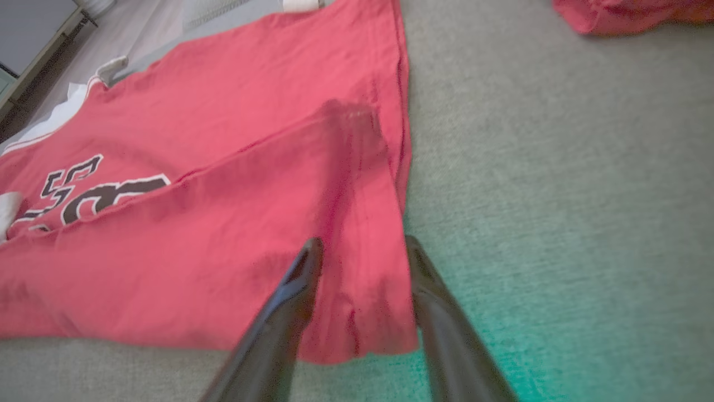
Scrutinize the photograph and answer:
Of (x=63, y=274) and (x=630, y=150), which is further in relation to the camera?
(x=63, y=274)

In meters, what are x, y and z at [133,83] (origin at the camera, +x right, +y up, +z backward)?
(-0.186, 0.116, -0.221)

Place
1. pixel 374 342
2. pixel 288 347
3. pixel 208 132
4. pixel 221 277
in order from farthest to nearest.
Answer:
pixel 208 132 → pixel 221 277 → pixel 374 342 → pixel 288 347

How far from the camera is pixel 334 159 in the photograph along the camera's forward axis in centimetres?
11.4

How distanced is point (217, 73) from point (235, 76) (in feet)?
0.062

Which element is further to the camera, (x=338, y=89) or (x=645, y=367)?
(x=338, y=89)

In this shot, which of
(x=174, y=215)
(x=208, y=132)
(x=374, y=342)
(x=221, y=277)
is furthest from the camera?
(x=208, y=132)

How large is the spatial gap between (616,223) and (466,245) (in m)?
0.051

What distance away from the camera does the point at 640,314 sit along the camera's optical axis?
0.081 m

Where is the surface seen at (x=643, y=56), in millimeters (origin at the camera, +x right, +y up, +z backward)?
(126, 74, -113)

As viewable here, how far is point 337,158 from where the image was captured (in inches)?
4.48

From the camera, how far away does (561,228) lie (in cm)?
9.6

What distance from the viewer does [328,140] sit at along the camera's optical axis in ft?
0.362

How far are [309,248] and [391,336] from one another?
4.1 cm

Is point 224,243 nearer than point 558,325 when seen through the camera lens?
No

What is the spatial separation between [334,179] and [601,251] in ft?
0.327

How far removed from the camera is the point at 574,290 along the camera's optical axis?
0.088 m

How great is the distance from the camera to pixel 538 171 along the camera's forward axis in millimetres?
106

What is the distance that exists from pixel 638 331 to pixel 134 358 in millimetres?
197

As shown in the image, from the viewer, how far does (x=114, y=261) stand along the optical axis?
14.4 cm

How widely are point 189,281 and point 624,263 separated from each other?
0.167m

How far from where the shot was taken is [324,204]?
0.114 metres

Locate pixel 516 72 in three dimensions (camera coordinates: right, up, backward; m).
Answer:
(0.075, 0.071, -0.126)
